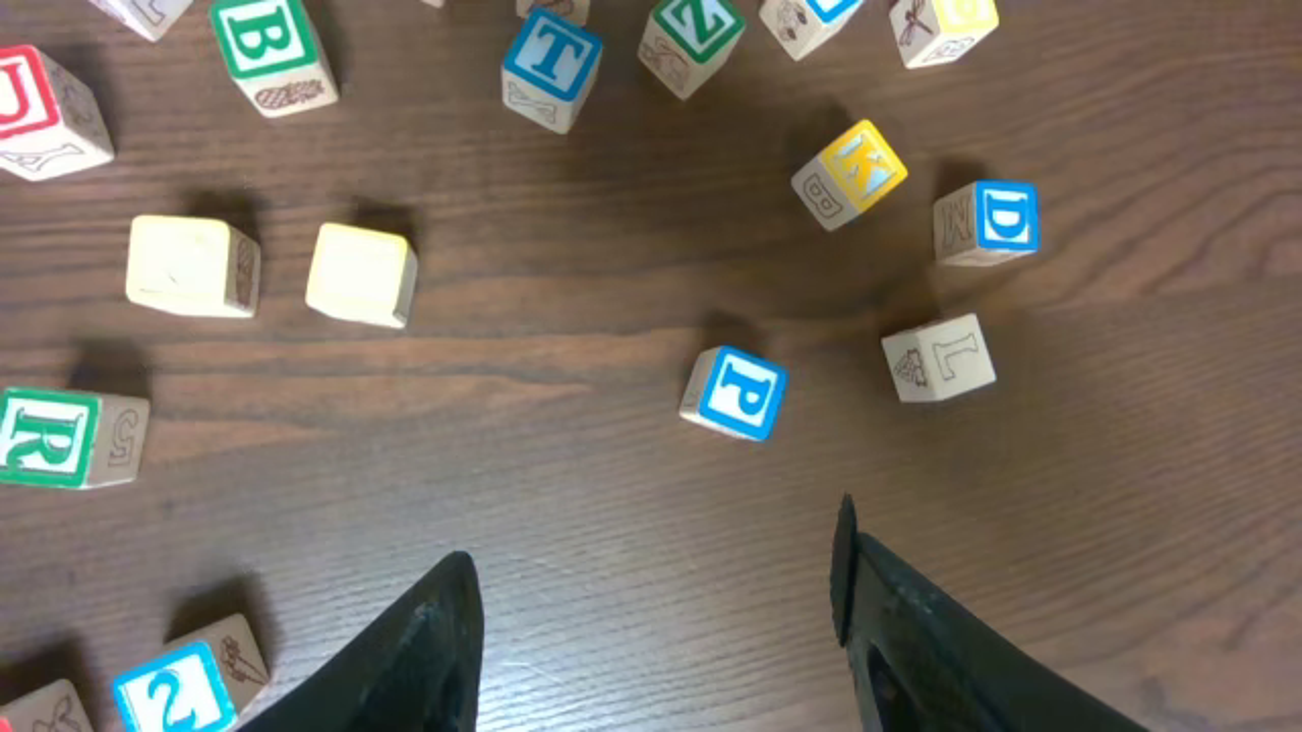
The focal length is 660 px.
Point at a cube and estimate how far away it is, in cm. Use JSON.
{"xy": [55, 143], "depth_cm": 22.4}
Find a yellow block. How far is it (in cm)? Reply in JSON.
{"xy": [861, 161], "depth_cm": 27.2}
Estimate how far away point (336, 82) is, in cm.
26.4
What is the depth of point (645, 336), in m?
0.28
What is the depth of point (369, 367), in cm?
25.8
